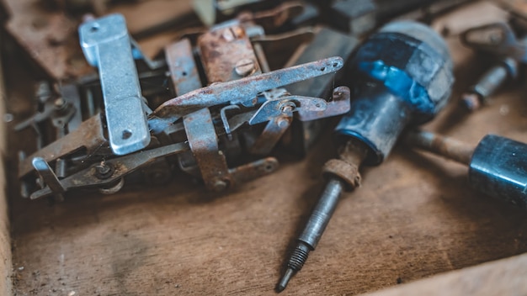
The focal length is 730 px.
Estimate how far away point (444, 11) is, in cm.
39.6
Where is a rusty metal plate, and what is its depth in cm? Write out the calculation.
Pixel: (69, 144)
Edges: (18, 169), (102, 128)
Size in pixels = sqrt((102 - 18)**2 + (169 - 128)**2) = 93 px
Physical size ~ 3.8 cm
Distance = focal length * physical size / size in pixels = 730 * 3.8 / 93 = 29.8 cm
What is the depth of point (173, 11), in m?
0.392
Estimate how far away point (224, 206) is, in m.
0.324
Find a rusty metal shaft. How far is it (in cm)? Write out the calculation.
Pixel: (327, 204)
Edges: (279, 290), (360, 142)
Size in pixels = sqrt((360 - 279)**2 + (290 - 142)**2) = 169 px
Physical size ~ 7.1 cm
Distance = focal length * physical size / size in pixels = 730 * 7.1 / 169 = 30.7 cm
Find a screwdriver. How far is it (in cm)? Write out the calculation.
Pixel: (380, 114)
Edges: (279, 291), (430, 29)
Size in pixels = sqrt((430 - 279)**2 + (291 - 29)**2) = 302 px
Physical size ~ 13.1 cm
Distance = focal length * physical size / size in pixels = 730 * 13.1 / 302 = 31.7 cm
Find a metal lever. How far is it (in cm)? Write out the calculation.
Pixel: (237, 90)
Edges: (150, 117), (342, 60)
Size in pixels = sqrt((342 - 150)**2 + (117 - 60)**2) = 200 px
Physical size ~ 7.9 cm
Distance = focal length * physical size / size in pixels = 730 * 7.9 / 200 = 28.8 cm
